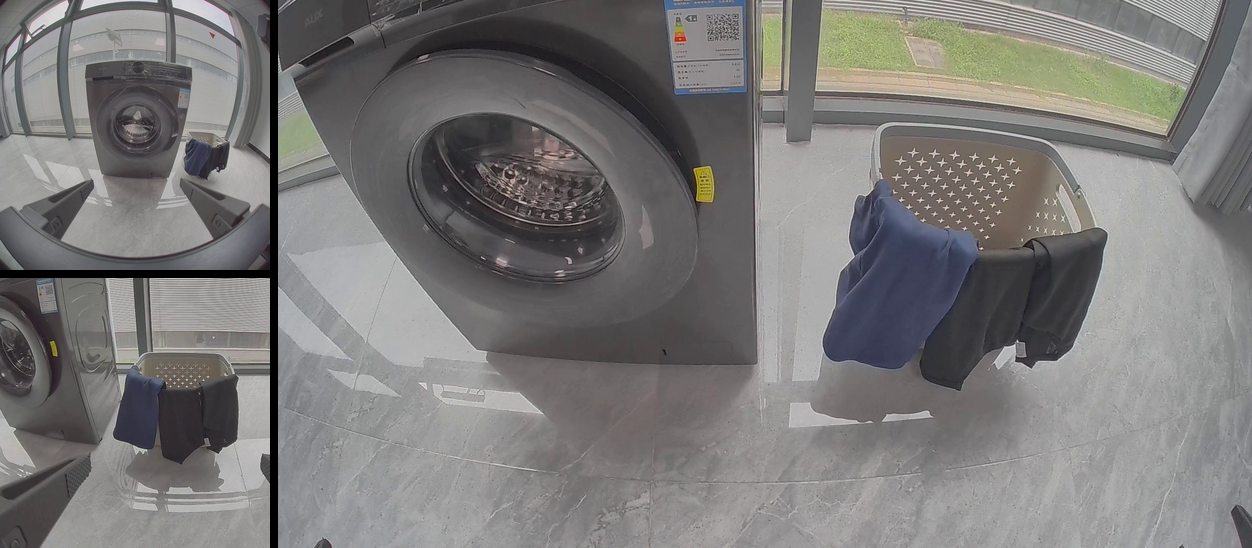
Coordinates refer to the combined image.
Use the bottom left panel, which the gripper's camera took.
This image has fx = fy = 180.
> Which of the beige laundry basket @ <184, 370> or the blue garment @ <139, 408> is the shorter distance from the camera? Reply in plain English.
The blue garment is nearer.
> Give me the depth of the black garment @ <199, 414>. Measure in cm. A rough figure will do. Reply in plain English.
The camera is 61 cm from the black garment @ <199, 414>.
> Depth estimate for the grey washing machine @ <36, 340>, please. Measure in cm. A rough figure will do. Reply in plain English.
53 cm.
